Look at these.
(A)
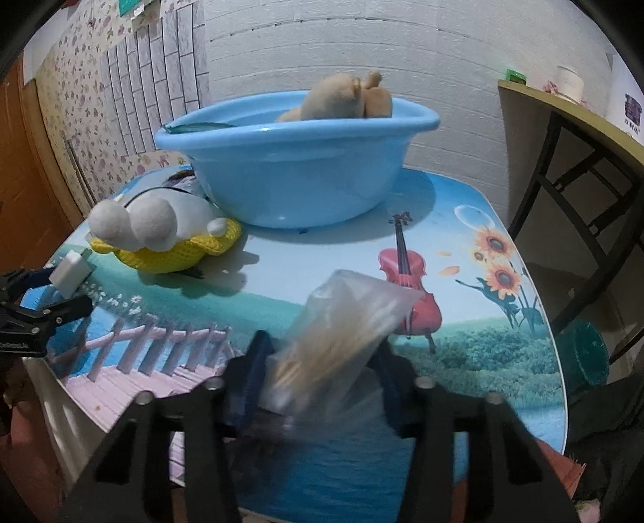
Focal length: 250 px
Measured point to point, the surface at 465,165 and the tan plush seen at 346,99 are 734mm apart.
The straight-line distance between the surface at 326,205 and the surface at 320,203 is 5mm.
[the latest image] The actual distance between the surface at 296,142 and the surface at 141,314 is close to 152mm.
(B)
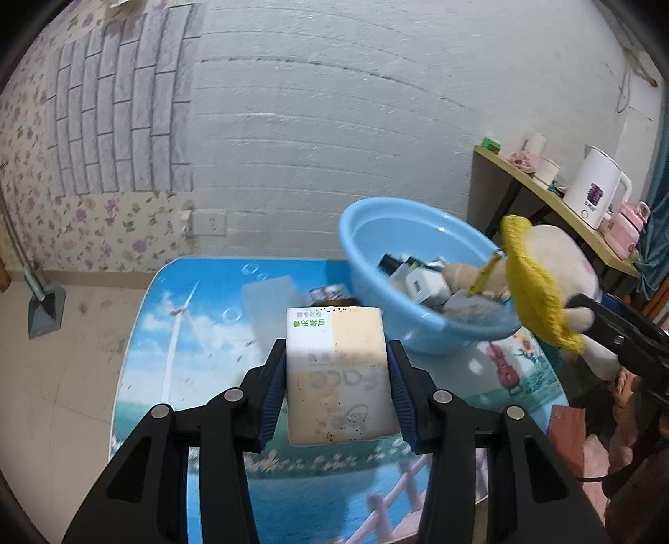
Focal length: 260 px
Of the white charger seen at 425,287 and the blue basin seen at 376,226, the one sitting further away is the blue basin.
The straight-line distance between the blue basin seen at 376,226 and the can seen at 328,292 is 128mm.
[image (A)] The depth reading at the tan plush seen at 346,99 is 98mm.
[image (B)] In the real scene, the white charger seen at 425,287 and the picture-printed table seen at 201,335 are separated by 245mm, point to point.
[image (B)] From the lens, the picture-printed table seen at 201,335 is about 242mm away.
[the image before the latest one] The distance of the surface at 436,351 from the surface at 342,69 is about 716mm.
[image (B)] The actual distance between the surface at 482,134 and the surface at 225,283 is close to 879mm.
